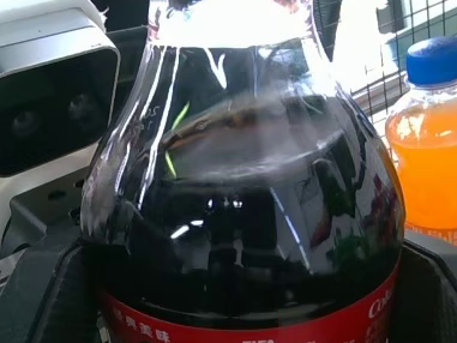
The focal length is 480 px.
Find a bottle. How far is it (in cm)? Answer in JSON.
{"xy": [197, 221], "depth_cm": 7.0}
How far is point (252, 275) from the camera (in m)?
0.07
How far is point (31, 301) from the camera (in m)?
0.07
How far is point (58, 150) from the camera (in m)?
0.14
